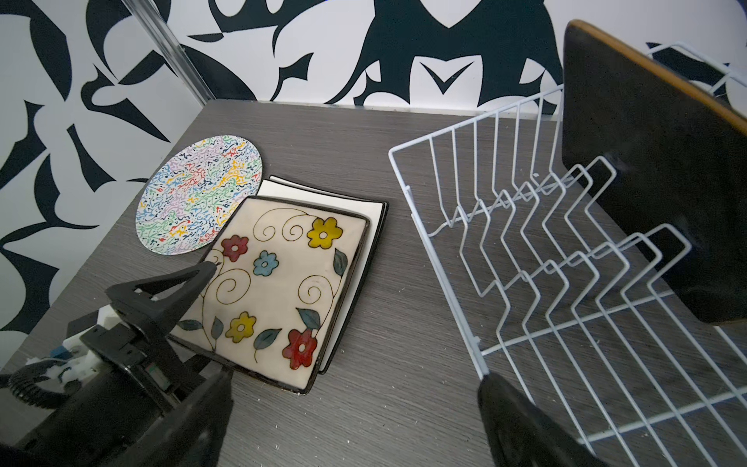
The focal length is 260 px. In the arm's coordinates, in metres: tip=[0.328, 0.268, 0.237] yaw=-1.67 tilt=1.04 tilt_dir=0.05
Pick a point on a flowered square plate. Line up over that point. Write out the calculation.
Flowered square plate: pixel (258, 322)
Where the gripper would land: (405, 401)
Gap right in the image: about -0.164 m
Gap up in the image: about 0.079 m
Image right, in the arm's axes = (cos(yaw), sin(yaw)) = (cos(-1.67), sin(-1.67)) = (-0.099, -0.995)
Image up, in the arm's axes = (-sin(yaw), cos(yaw)) = (0.995, -0.099)
Move = gap right * image right + gap up * image up = -0.164 * (-0.099, -0.995) + 0.079 * (0.995, -0.099) = (0.095, 0.155) m
Target = tip + move = (0.328, 0.268) + (0.095, 0.155) = (0.423, 0.423) m
Distance to move = sqrt(0.095^2 + 0.155^2) = 0.182 m
Lined up before moving (within 0.02 m)? 0.182 >= 0.02, so no
